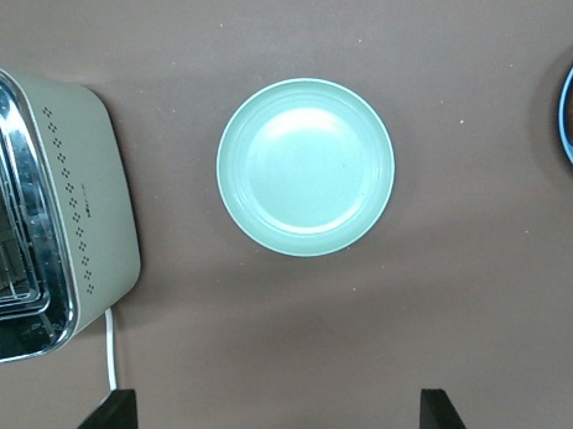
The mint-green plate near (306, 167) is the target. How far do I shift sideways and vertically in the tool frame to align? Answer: 0.4 cm right and 8.6 cm up
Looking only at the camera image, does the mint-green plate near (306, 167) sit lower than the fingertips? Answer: no
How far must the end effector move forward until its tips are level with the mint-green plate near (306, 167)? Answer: 40.2 cm
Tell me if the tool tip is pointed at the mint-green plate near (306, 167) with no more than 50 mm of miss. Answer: no
